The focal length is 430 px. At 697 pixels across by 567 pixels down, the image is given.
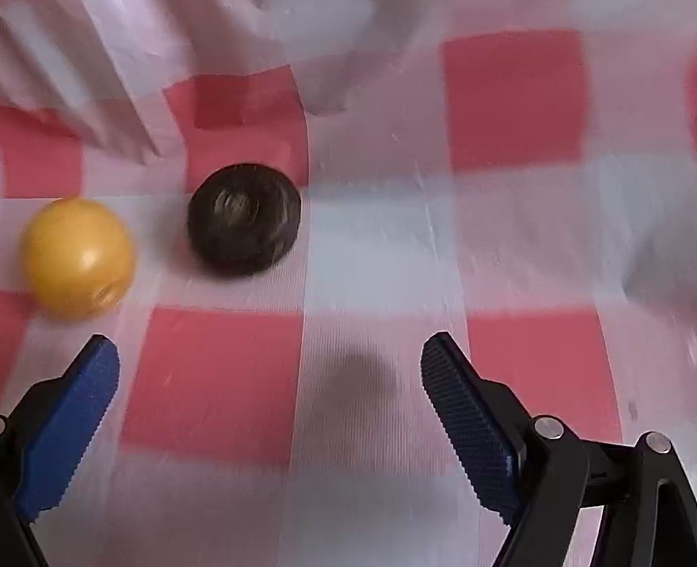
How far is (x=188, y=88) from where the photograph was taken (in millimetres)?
146

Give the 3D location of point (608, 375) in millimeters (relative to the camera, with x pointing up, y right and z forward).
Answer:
(-36, 96, 132)

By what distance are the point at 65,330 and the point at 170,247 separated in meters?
0.055

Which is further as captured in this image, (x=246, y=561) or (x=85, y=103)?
(x=85, y=103)

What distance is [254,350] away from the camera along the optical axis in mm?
139

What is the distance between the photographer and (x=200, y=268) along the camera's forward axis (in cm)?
15.6

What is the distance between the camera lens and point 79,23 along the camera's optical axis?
106 millimetres

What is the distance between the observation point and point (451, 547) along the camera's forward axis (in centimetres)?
10.5

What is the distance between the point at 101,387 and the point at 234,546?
60mm

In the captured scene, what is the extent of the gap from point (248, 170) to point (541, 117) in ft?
0.363

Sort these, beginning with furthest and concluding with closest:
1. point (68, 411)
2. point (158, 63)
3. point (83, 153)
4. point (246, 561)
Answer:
point (83, 153), point (158, 63), point (246, 561), point (68, 411)

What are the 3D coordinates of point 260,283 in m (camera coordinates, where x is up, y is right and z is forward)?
(0.000, -0.032, 0.153)

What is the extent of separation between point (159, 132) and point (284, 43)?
0.234 ft

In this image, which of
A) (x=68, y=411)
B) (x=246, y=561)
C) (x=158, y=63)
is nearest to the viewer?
(x=68, y=411)

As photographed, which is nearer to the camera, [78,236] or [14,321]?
[78,236]

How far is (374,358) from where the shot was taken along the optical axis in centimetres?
13.8

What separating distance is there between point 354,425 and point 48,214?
0.122 metres

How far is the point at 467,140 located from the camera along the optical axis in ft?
0.487

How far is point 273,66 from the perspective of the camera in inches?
5.44

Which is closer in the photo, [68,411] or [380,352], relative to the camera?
[68,411]

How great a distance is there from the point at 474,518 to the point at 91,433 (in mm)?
107

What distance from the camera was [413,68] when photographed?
0.135 meters

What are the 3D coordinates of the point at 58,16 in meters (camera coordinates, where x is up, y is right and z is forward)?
(0.092, -0.099, 0.101)
